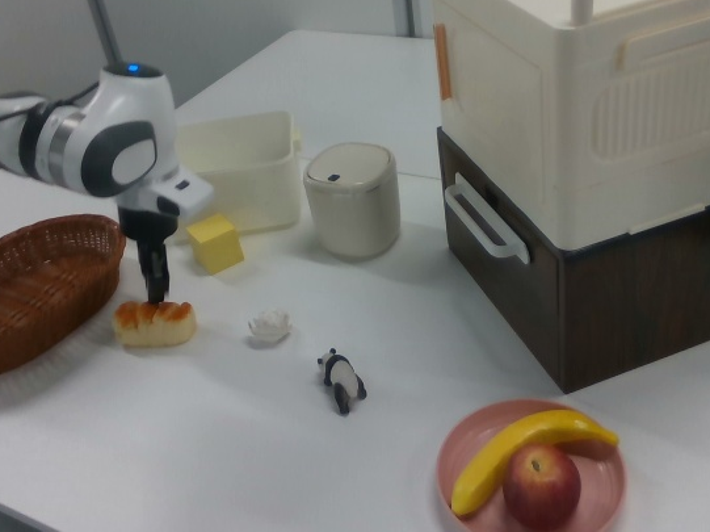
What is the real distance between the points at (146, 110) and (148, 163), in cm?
6.2
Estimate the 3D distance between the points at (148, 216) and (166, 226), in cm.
3.1
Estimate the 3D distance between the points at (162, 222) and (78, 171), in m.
0.18
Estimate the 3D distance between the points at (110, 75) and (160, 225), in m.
0.21
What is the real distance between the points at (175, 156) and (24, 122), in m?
0.19
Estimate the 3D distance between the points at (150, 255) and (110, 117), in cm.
22.4
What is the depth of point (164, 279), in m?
1.06
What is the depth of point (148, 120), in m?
0.95
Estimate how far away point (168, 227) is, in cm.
105.6
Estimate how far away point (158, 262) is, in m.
1.06
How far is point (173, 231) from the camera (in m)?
1.07
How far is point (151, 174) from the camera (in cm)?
99.3
